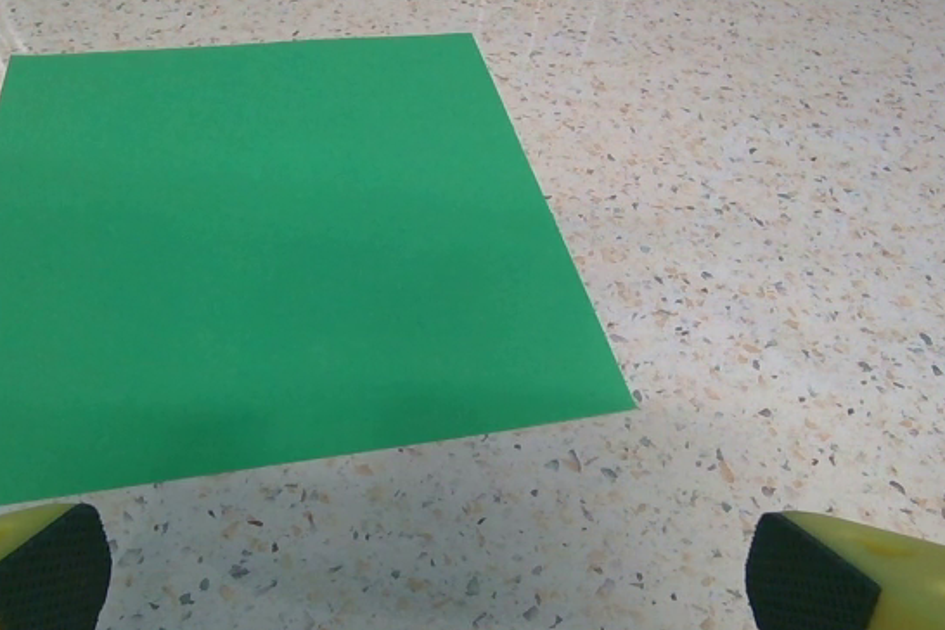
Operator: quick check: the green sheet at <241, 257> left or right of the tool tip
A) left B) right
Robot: A) left
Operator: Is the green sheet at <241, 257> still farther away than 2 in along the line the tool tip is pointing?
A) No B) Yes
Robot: B) Yes
